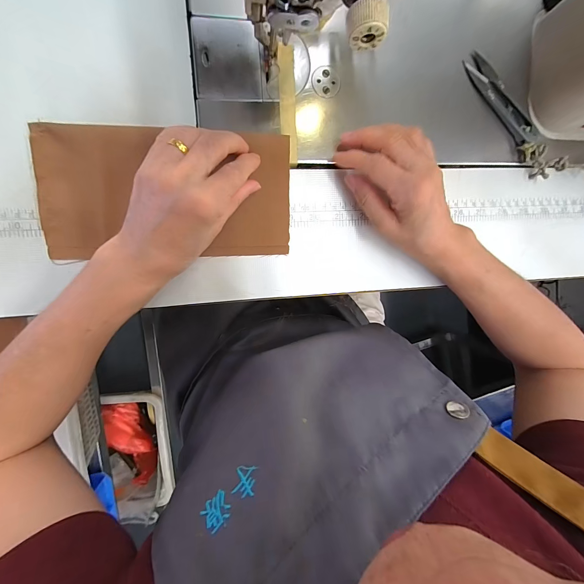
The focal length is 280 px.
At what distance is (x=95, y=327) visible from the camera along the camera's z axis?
202 mm

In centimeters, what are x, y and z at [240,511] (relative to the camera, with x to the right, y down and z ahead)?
(-3.0, 12.8, 16.3)

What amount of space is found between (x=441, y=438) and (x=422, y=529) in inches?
4.96

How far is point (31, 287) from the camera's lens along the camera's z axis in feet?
0.788

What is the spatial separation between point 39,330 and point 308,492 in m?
0.214

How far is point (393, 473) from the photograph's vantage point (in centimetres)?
18.2

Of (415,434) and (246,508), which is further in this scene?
(415,434)

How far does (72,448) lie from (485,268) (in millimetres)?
520

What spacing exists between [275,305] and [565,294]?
97.3 centimetres

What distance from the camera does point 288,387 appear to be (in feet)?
0.717

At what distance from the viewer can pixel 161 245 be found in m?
0.193

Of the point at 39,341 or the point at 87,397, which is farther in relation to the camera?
the point at 87,397

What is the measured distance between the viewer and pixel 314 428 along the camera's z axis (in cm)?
20.1

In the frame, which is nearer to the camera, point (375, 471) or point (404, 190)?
point (375, 471)

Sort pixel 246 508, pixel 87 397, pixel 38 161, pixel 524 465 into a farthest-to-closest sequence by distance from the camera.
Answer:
pixel 87 397
pixel 38 161
pixel 524 465
pixel 246 508

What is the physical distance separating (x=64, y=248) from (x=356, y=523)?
0.299 meters

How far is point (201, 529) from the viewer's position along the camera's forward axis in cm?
16.1

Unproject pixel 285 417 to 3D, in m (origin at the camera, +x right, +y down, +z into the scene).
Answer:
(-0.004, 0.091, 0.203)

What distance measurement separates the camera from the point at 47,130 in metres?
0.223

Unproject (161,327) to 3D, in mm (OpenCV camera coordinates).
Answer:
(-208, 57, 447)

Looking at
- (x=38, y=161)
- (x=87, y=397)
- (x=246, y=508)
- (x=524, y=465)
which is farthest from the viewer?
(x=87, y=397)

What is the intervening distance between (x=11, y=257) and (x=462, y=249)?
0.390 m

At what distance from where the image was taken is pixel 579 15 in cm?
24.2
